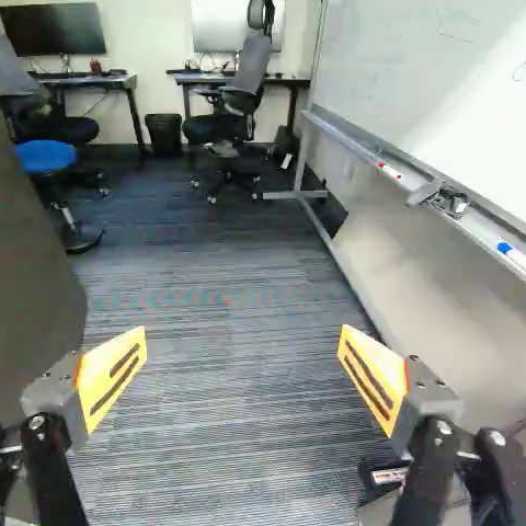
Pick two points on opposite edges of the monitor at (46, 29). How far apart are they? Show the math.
Actual span ≈ 80.2 cm
Endpoints: (6, 30), (101, 28)
Span in pixels = √((101 − 6)² + (30 − 28)²) = 95 px
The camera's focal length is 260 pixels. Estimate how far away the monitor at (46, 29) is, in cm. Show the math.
Depth = focal length × actual span ÷ span in pixels = 260 × 80.2 ÷ 95 = 219.5 cm
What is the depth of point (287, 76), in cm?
260.7
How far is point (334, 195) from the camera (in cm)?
204.9
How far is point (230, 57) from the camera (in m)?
2.533
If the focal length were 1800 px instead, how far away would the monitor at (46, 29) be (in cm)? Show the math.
Depth = focal length × actual span ÷ span in pixels = 1800 × 80.2 ÷ 95 = 1519.6 cm
